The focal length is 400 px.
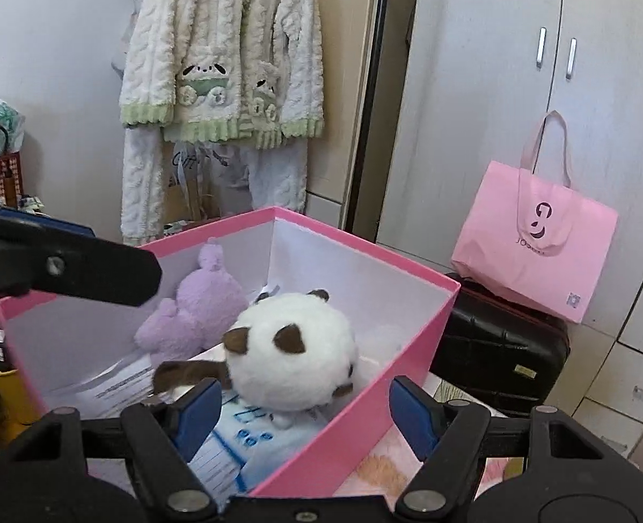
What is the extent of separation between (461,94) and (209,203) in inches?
42.32

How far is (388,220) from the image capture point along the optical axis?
104.8 cm

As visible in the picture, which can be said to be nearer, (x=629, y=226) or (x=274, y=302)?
(x=274, y=302)

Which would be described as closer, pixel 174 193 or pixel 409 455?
pixel 409 455

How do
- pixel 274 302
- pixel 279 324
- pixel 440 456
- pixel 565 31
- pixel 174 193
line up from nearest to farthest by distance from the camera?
1. pixel 440 456
2. pixel 279 324
3. pixel 274 302
4. pixel 565 31
5. pixel 174 193

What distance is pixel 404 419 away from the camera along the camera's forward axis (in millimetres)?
117

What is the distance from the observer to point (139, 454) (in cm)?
6.4

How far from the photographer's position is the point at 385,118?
3.879 feet

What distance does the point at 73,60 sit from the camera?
1.059 metres

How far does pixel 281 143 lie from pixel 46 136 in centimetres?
83.8

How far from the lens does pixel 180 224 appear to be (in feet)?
4.325

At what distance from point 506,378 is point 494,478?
536mm

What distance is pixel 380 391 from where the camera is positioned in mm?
217

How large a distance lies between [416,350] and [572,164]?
2.501ft

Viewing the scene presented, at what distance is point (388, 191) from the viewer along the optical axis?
3.370ft

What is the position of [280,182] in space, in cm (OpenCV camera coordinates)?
(-12.5, -24.4, 122.0)

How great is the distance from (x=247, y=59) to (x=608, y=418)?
1.364 metres

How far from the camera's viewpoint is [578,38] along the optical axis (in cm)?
64.7

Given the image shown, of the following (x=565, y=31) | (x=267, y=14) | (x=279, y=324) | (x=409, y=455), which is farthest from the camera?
(x=267, y=14)

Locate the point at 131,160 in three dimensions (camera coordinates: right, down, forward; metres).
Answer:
(-0.462, -0.256, 0.885)

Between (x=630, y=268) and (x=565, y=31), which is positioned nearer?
(x=565, y=31)

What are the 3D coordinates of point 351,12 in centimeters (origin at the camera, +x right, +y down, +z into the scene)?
(9.5, -73.4, 100.6)

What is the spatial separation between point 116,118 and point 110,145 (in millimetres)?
107
